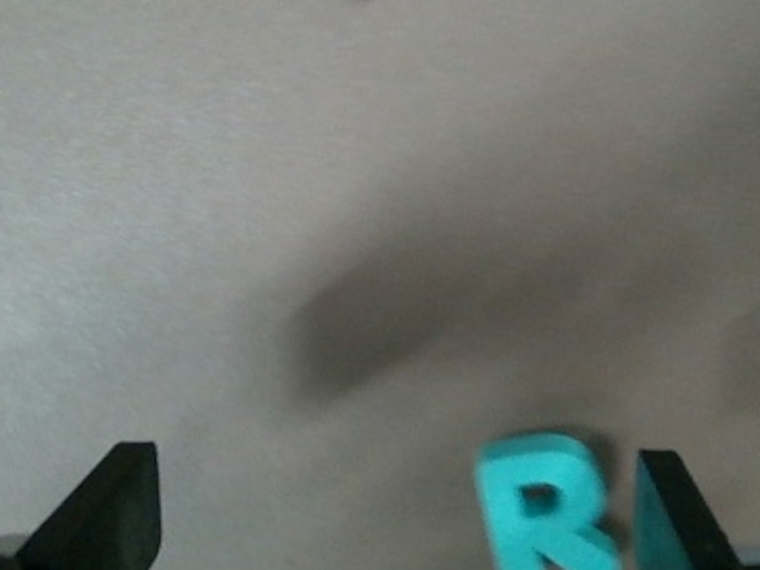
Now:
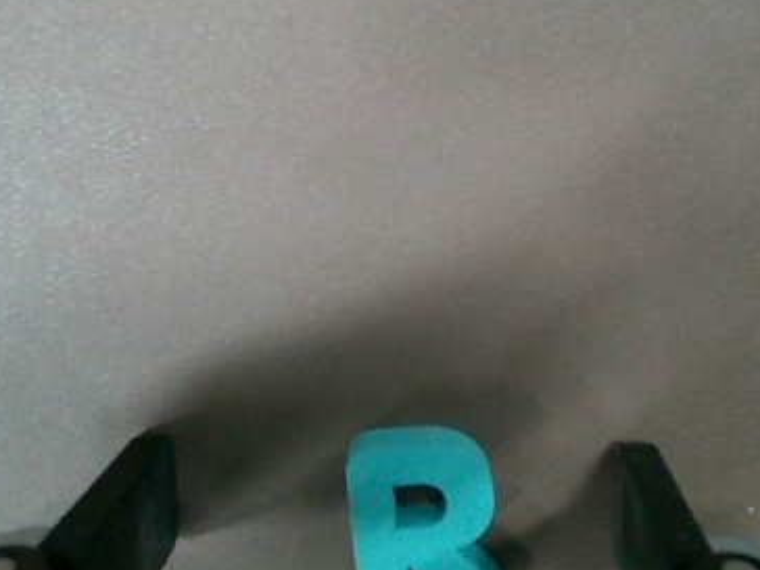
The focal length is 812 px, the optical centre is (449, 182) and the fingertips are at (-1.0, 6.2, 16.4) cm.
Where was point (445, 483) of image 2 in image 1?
[560, 481]
